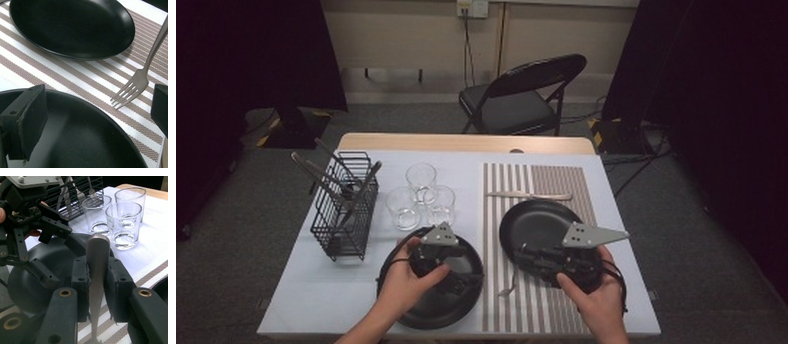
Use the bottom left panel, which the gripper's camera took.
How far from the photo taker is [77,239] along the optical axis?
0.23 meters

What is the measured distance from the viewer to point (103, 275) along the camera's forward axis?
3.86 inches

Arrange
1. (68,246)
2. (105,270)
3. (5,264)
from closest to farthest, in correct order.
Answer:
(105,270)
(5,264)
(68,246)

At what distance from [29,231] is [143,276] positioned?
21.3cm

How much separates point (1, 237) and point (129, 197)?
13.78 inches

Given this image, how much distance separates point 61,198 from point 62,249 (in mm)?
159

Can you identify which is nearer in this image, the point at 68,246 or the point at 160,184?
the point at 68,246

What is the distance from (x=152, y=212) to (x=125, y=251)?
183 mm

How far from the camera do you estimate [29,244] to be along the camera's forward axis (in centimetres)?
45.0

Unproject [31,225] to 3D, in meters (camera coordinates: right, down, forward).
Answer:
(-0.072, -0.048, 0.210)

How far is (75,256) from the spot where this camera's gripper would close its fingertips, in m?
0.23

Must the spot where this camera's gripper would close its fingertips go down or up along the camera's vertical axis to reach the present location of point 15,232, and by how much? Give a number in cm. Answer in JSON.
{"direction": "up", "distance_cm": 4.0}

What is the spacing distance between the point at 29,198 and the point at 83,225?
0.990 ft

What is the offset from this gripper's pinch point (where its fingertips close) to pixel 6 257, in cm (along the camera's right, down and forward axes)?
(-9.2, -0.9, 5.1)

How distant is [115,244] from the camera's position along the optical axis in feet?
1.17

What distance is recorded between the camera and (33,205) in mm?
194

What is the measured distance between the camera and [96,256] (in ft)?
0.30

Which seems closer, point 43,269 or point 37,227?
point 43,269

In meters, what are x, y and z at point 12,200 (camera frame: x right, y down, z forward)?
(-0.081, -0.067, 0.171)

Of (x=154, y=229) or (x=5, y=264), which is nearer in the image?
(x=5, y=264)

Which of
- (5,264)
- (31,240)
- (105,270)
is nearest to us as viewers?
(105,270)

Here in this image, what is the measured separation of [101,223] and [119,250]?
0.09 metres

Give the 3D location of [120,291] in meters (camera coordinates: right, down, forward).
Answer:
(0.018, 0.015, 0.076)

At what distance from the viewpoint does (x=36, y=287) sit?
298 millimetres

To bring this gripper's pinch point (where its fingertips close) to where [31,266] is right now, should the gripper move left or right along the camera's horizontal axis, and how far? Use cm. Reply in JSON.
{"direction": "left", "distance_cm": 6.7}

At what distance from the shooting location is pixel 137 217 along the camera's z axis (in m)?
0.29

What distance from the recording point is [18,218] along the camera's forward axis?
0.615 ft
